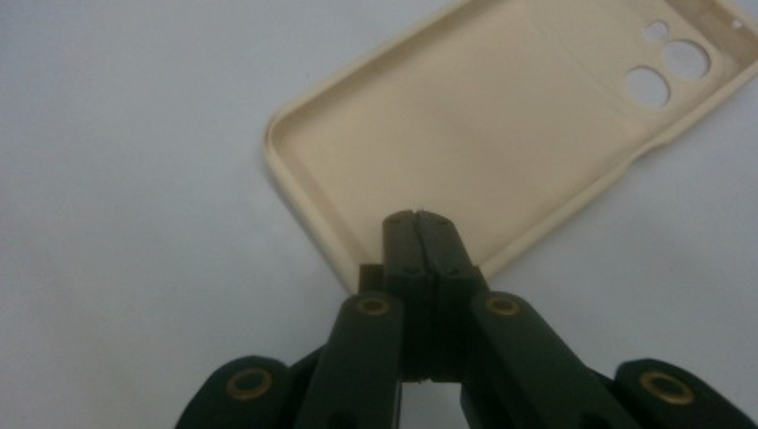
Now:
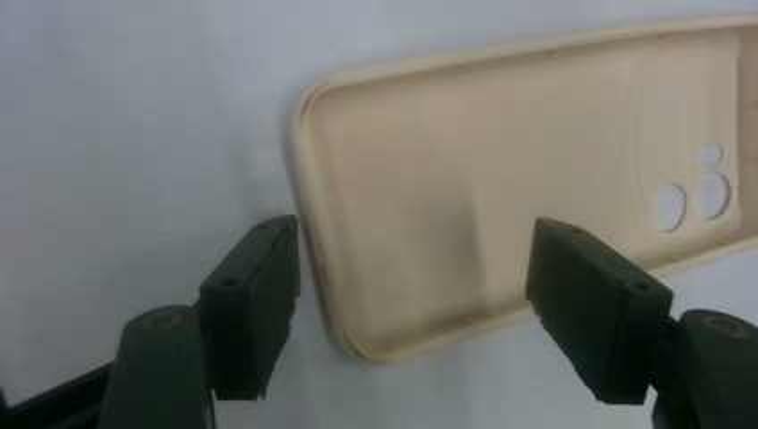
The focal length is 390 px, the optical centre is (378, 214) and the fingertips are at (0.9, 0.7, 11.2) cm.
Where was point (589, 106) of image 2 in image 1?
[508, 48]
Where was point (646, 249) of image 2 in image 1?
[646, 130]
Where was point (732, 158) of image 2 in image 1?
[680, 23]
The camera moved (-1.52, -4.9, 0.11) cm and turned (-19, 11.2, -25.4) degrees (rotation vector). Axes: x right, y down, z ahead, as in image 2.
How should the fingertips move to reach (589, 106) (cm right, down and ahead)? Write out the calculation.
Same point in image 1: (508, 48)
Lens distortion: small
Corrected for the turn = (508, 48) rotated by (19, -11.2, 25.4) degrees = (540, -41)
Disparity in y = -41 - 106 = -147 px
Pixels from centre = -41 - 214 = -255 px
Depth = (focal length * move down - pixels from centre * move ahead) / disparity = (390 * (-4.9) - (-255) * 0.11) / (-147) = (-1911 - (-28.05)) / (-147) = -1882.95 / (-147) = 12.8 cm
Right of the camera = (x - centre x) * depth / focal length = (589 - 378) * 12.8 / 390 = 6.9 cm
Down from the camera = (y - centre y) * depth / focal length = (106 - 214) * 12.8 / 390 = -3.5 cm
From the fingertips = (right, down, depth) - fingertips = (6.9, -3.5, 12.8) - (0.9, 0.7, 11.2) = (6.0, -4.2, 1.6) cm
Between the fingers? no
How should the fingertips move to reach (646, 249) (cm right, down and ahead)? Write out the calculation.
Same point in image 1: (646, 130)
Lens distortion: small
Corrected for the turn = (646, 130) rotated by (19, -11.2, 25.4) degrees = (599, 112)
Disparity in y = 112 - 249 = -137 px
Pixels from centre = 112 - 214 = -102 px
Depth = (focal length * move down - pixels from centre * move ahead) / disparity = (390 * (-4.9) - (-102) * 0.11) / (-137) = (-1911 - (-11.22)) / (-137) = -1899.78 / (-137) = 13.9 cm
Right of the camera = (x - centre x) * depth / focal length = (646 - 378) * 13.9 / 390 = 9.6 cm
Down from the camera = (y - centre y) * depth / focal length = (249 - 214) * 13.9 / 390 = 1.2 cm
From the fingertips = (right, down, depth) - fingertips = (9.6, 1.2, 13.9) - (0.9, 0.7, 11.2) = (8.7, 0.5, 2.7) cm
Between the fingers? no
